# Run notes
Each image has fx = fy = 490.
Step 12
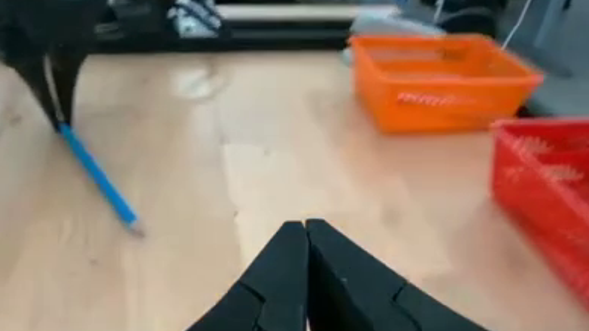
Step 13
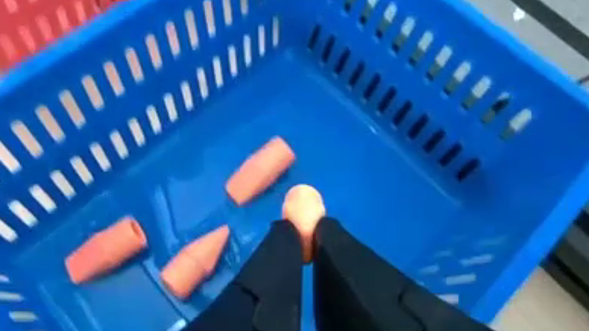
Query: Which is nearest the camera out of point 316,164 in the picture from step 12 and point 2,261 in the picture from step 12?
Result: point 2,261 in the picture from step 12
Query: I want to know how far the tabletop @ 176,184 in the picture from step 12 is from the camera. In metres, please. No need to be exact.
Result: around 0.37 m
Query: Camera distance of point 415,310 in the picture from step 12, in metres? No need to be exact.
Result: around 0.07 m
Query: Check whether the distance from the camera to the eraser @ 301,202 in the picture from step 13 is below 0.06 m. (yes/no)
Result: no
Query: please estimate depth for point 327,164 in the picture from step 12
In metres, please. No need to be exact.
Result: around 0.41 m
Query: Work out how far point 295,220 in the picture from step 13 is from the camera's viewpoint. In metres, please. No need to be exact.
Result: around 0.11 m
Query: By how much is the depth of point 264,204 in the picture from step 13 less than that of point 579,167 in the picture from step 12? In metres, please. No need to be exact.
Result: 0.24 m
